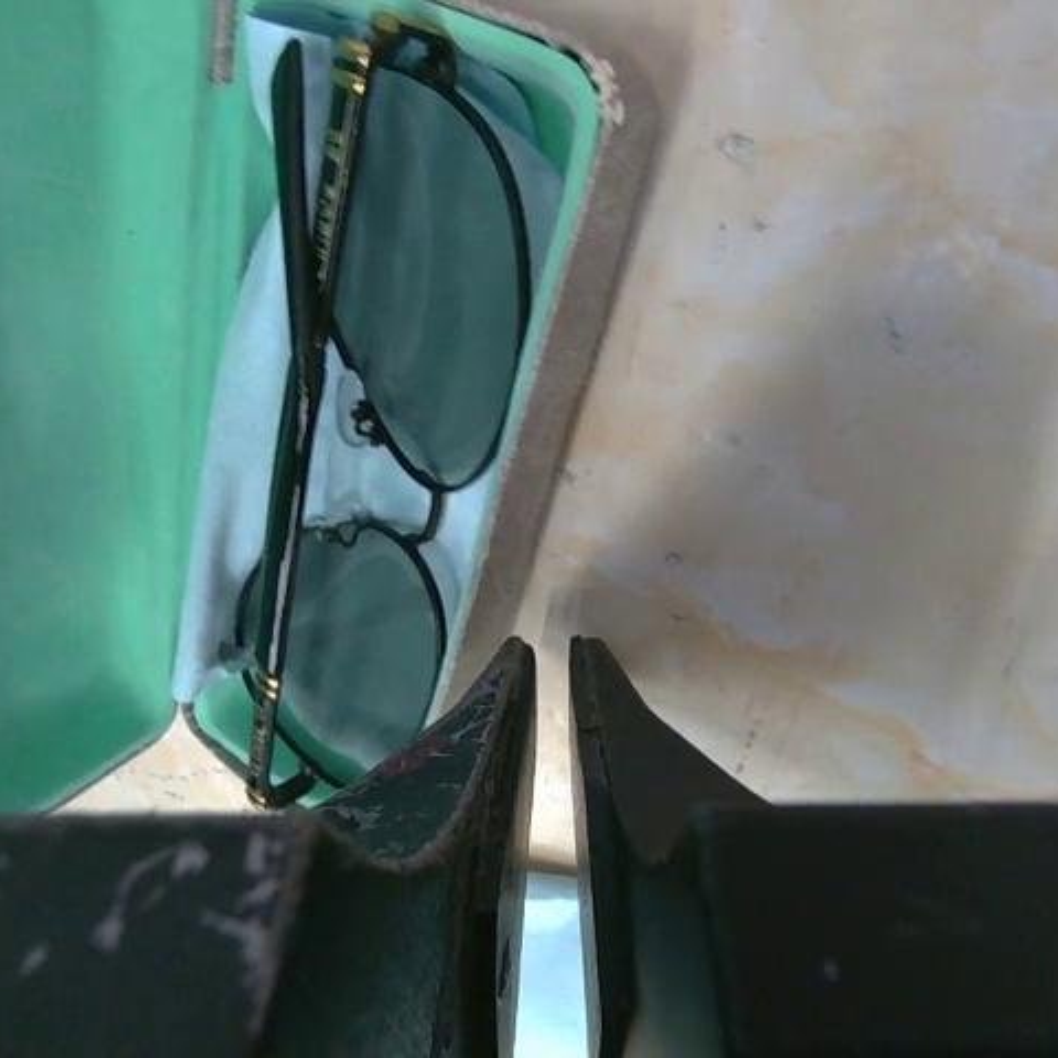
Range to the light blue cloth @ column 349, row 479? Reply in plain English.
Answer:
Estimated at 0.152 m.
